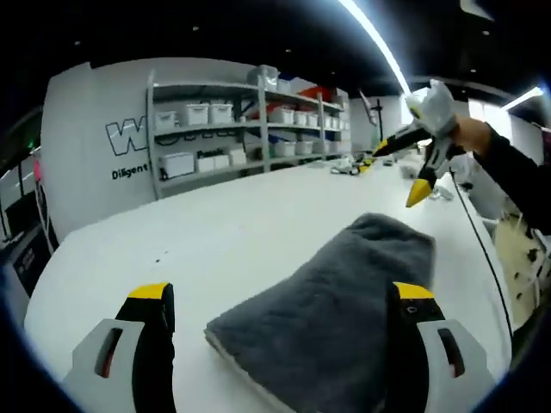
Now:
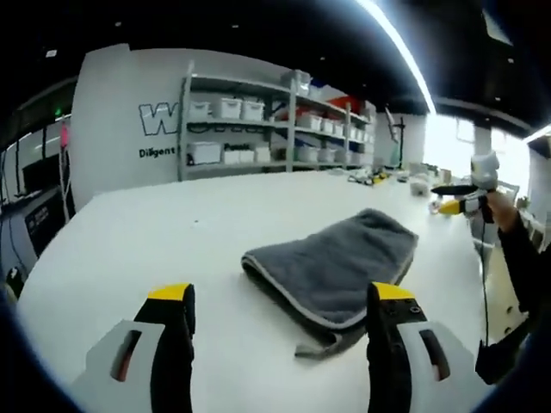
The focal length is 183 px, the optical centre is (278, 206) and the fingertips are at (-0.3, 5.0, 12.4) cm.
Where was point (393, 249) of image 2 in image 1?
[412, 270]
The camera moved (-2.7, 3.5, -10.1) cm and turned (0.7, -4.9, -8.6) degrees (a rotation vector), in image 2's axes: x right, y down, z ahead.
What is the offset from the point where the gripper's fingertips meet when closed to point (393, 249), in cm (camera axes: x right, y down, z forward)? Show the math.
Same point in image 1: (412, 270)
Lens distortion: too large to triangulate
Depth ≈ 26.3 cm
Right of the camera ≈ 19.6 cm
Down from the camera ≈ 7.5 cm
From the fingertips = (right, down, depth) - fingertips = (19.6, 7.5, 26.3) - (-0.3, 5.0, 12.4) = (19.9, 2.5, 13.9) cm
Between the fingers? no
